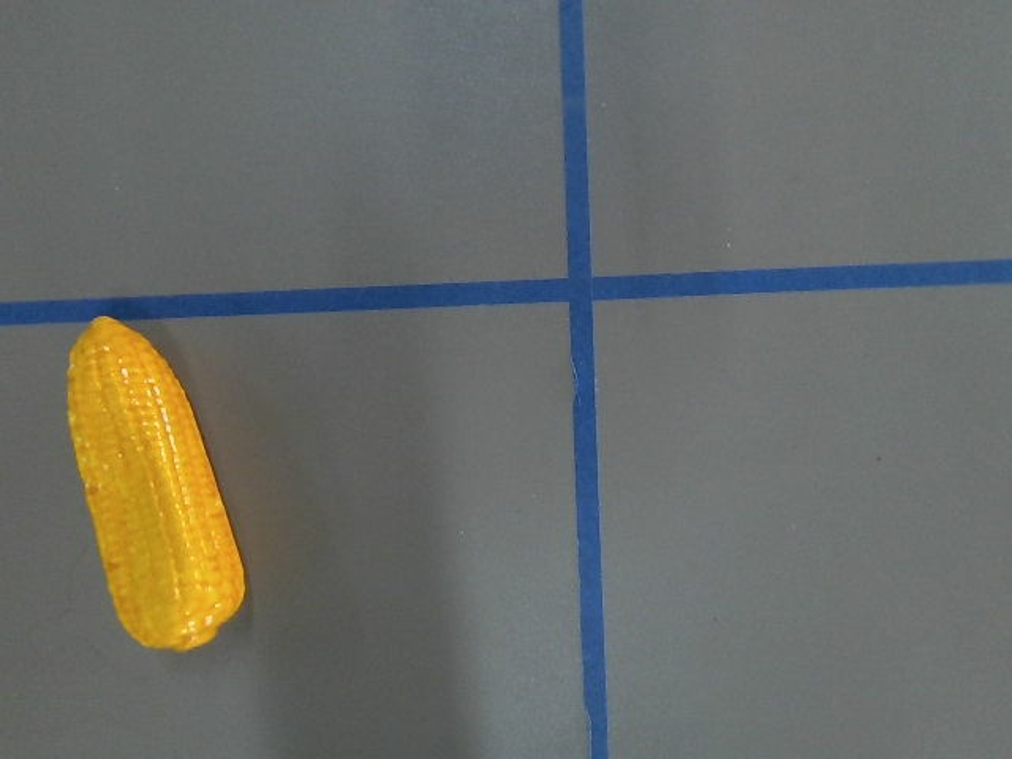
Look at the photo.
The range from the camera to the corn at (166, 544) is 28 cm.
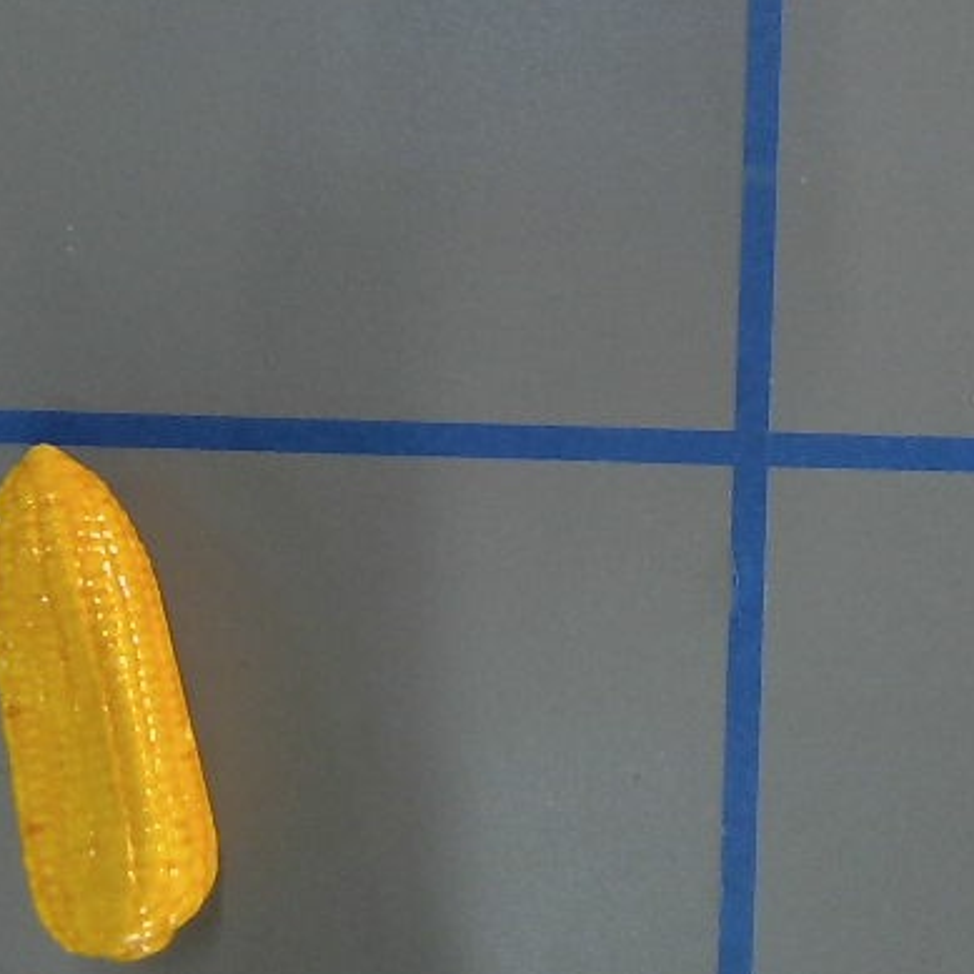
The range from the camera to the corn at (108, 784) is 30 cm.
